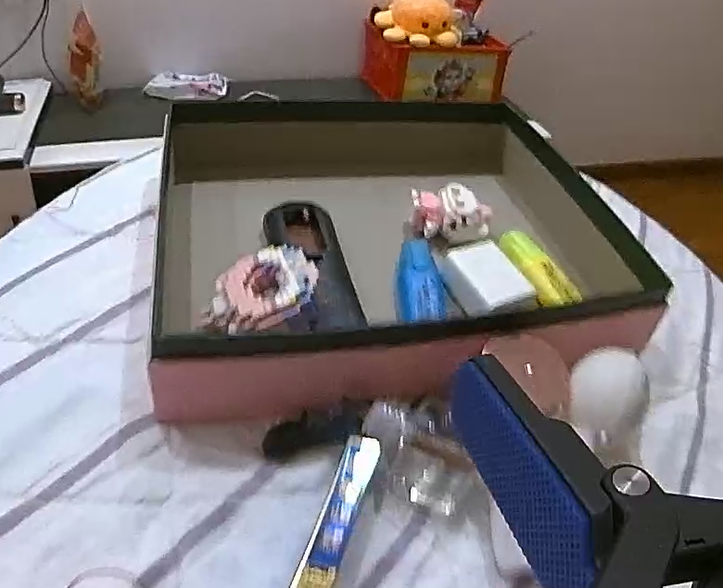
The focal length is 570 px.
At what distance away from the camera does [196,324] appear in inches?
11.78

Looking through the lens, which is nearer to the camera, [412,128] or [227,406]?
[227,406]

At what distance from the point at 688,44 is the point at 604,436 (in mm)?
2148

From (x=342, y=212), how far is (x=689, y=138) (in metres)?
2.287

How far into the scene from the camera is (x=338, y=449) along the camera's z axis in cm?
26.0

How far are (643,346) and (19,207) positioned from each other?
106.3 cm

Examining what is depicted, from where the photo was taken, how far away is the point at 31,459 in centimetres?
21.9

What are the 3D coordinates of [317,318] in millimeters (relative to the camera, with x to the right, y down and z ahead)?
(-23, 13, 298)

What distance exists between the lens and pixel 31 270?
0.306 m

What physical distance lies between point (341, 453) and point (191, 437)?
0.225 ft

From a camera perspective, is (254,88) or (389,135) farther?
(254,88)

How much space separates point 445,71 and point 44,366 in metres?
1.206

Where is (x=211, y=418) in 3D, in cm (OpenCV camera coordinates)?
(-6.7, 5.9, 25.7)

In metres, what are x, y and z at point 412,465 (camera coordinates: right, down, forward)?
(0.026, 0.076, 0.248)

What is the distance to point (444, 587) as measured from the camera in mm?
216

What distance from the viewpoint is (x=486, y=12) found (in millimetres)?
1434

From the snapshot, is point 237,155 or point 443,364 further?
point 237,155

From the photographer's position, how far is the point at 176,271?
0.325 metres

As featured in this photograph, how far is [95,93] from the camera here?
1.122 m

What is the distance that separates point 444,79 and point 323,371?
118.0 cm

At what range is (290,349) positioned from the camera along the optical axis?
23.8cm

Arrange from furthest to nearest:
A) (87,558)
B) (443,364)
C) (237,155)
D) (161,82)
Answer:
1. (161,82)
2. (237,155)
3. (443,364)
4. (87,558)

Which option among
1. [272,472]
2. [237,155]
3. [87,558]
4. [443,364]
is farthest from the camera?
[237,155]
